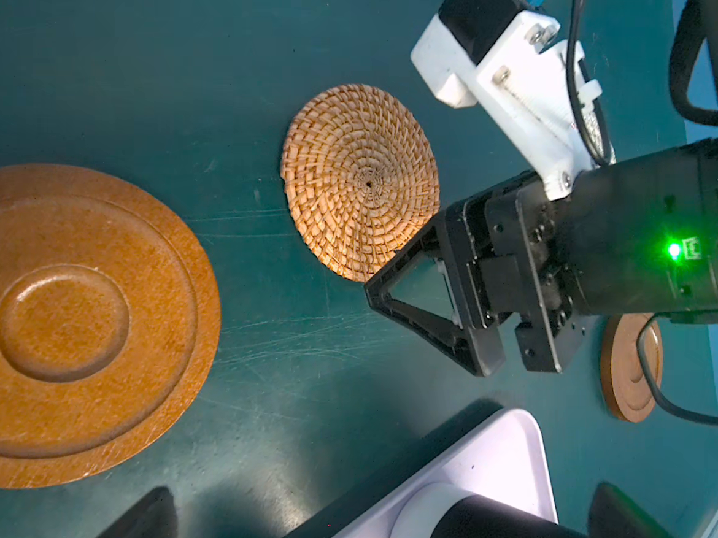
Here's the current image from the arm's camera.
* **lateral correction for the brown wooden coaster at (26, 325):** left
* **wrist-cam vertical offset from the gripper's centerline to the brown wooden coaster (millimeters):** up by 5
